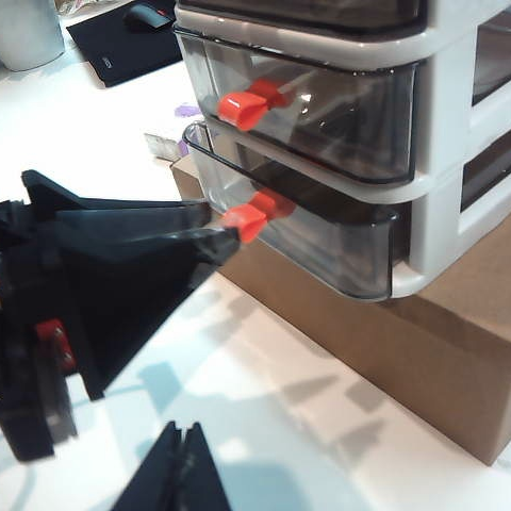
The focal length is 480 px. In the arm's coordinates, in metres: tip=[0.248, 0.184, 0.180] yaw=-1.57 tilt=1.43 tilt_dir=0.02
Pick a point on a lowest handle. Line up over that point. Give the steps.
Lowest handle: at (246, 223)
Where the gripper would land: below the picture
Offset right in the picture ≈ 0.007 m
Offset up in the picture ≈ 0.125 m
Picture right, in the arm's axes = (cos(yaw), sin(yaw)) = (cos(-1.57), sin(-1.57)) = (0.001, -1.000)
Picture up, in the arm's axes = (-sin(yaw), cos(yaw)) = (1.000, 0.001)
Move = offset right × picture right + offset up × picture up = 0.007 × (0.001, -1.000) + 0.125 × (1.000, 0.001) = (0.125, -0.007) m
Target = tip + move = (0.248, 0.184) + (0.125, -0.007) = (0.373, 0.177) m
Distance to move = √(0.125² + (-0.007)²) = 0.125 m
Lined up before the move (within 0.02 m)? 0.125 ≥ 0.02, so no
